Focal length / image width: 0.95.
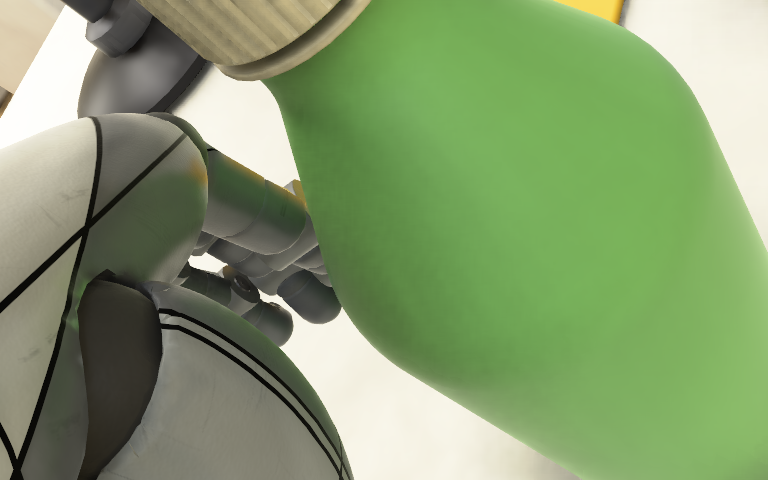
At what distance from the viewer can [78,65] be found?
72.8 cm

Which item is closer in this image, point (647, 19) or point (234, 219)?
point (234, 219)

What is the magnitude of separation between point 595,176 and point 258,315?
0.424 ft

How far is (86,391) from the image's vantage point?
78 mm

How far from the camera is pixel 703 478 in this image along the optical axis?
0.19m

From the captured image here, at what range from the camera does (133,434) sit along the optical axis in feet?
0.26

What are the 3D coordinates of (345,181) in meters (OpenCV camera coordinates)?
(-0.006, -0.010, 0.120)

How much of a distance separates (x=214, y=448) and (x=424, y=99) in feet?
0.19

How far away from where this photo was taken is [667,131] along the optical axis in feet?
0.41

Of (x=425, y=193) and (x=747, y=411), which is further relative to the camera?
(x=747, y=411)

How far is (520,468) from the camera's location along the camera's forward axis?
267 millimetres

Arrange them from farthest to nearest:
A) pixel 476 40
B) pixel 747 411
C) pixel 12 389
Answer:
pixel 747 411
pixel 476 40
pixel 12 389

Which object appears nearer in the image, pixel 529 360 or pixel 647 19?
pixel 529 360

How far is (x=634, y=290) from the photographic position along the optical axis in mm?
124

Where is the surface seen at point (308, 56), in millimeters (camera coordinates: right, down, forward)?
(-10, -25, 100)

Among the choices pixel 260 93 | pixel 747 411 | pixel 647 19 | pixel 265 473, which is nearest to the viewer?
pixel 265 473

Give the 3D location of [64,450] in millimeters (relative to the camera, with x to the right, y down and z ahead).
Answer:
(-31, 20, 71)

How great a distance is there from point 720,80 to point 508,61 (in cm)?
21.9

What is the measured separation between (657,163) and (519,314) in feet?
0.11

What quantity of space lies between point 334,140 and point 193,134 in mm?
39

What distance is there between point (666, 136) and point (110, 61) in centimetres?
56.1

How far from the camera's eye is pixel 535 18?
121 millimetres

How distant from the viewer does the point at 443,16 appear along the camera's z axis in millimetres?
110
